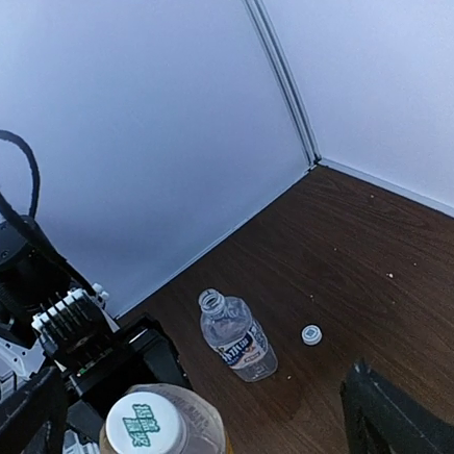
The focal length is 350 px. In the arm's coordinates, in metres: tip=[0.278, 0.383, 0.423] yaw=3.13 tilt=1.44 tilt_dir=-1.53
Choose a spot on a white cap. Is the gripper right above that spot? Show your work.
White cap: at (143, 422)
Spot straight below the gripper: below the picture
Error right in the picture: about -0.034 m
Error up in the picture: about 0.003 m
Picture right, in the arm's axes = (cos(yaw), sin(yaw)) = (cos(3.13), sin(3.13)) = (-1.000, 0.012)
Picture up, in the arm's axes = (-sin(yaw), cos(yaw)) = (-0.012, -1.000)
Move = error right * picture right + error up * picture up = -0.034 * (-1.000, 0.012) + 0.003 * (-0.012, -1.000) = (0.034, -0.003) m
Target = tip + move = (0.278, 0.383) + (0.034, -0.003) = (0.312, 0.380) m
Length of the move = sqrt(0.034^2 + (-0.003)^2) = 0.034 m
Lined up (within 0.02 m)? 0.034 >= 0.02, so no
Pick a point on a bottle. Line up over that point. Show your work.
Bottle: at (230, 329)
Spot straight below the gripper: below the picture
Error right in the picture: about -0.078 m
Error up in the picture: about 0.224 m
Picture right, in the arm's axes = (cos(yaw), sin(yaw)) = (cos(3.13), sin(3.13)) = (-1.000, 0.012)
Picture up, in the arm's axes = (-sin(yaw), cos(yaw)) = (-0.012, -1.000)
Move = error right * picture right + error up * picture up = -0.078 * (-1.000, 0.012) + 0.224 * (-0.012, -1.000) = (0.075, -0.225) m
Target = tip + move = (0.278, 0.383) + (0.075, -0.225) = (0.353, 0.158) m
Length of the move = sqrt(0.075^2 + (-0.225)^2) = 0.237 m
Lined up before the move (within 0.02 m)? 0.237 >= 0.02, so no
